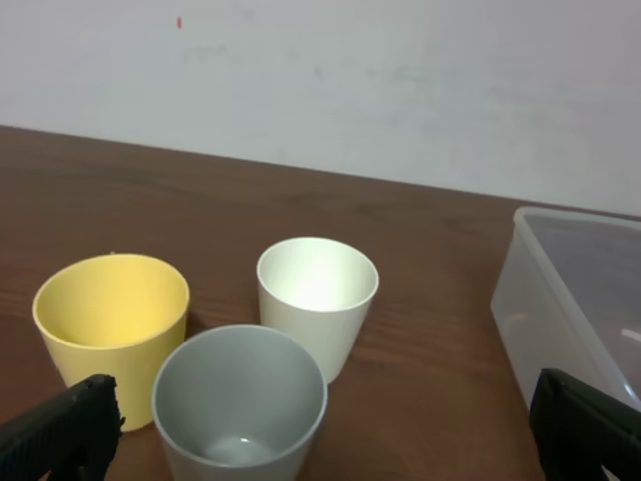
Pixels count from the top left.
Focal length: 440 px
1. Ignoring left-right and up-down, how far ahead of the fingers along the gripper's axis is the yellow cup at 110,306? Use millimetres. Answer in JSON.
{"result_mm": 153}
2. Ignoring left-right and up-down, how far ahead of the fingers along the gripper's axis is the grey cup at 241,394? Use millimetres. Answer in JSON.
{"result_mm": 110}
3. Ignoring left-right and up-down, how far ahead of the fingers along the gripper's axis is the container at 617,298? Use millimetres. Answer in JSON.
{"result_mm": 252}
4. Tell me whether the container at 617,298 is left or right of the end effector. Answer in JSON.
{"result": "right"}
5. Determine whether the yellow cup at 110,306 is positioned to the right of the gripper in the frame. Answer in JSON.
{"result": false}
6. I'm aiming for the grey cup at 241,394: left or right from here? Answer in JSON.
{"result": "left"}
